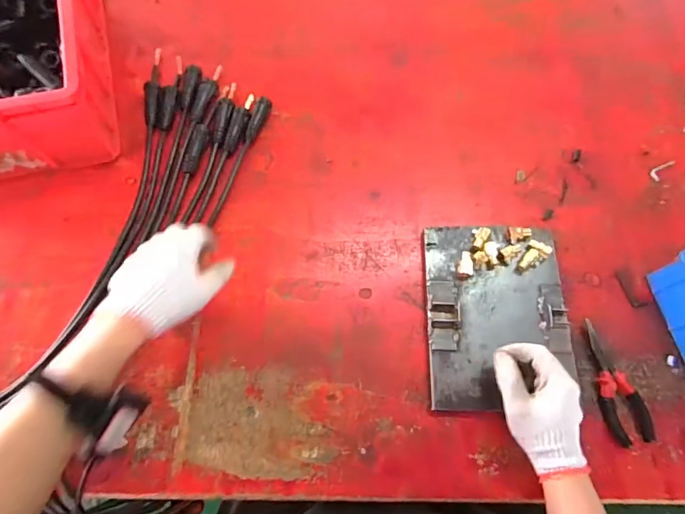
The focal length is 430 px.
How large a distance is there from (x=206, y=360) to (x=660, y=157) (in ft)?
2.56

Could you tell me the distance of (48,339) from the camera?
1.835ft

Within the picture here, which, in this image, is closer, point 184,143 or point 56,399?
point 56,399

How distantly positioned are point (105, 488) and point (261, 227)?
1.222ft

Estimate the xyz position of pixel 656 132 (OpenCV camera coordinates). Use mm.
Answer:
(533, -211, 728)

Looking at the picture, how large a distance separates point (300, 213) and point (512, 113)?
0.41m

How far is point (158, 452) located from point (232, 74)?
57.5cm

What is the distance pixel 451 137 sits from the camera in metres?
0.72

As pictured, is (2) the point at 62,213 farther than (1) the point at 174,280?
Yes

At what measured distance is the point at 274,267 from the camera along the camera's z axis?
0.61 meters

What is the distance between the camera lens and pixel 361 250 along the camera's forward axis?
626 millimetres

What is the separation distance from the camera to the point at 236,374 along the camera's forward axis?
0.55 m

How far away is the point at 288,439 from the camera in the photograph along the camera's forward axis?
0.53 metres

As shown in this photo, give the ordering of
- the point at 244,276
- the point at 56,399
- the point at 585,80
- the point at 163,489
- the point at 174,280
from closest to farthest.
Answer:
the point at 56,399, the point at 174,280, the point at 163,489, the point at 244,276, the point at 585,80

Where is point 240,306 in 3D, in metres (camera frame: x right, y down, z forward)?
(-0.140, 0.067, 0.584)

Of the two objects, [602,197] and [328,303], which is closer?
[328,303]

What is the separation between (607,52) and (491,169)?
0.36m

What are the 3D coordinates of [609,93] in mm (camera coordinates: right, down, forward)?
(466, -284, 748)

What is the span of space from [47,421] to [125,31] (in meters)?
0.66

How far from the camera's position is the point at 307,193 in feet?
2.15

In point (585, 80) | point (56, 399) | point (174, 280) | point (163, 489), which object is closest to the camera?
point (56, 399)

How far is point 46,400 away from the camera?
376mm

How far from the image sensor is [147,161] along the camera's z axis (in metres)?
0.65
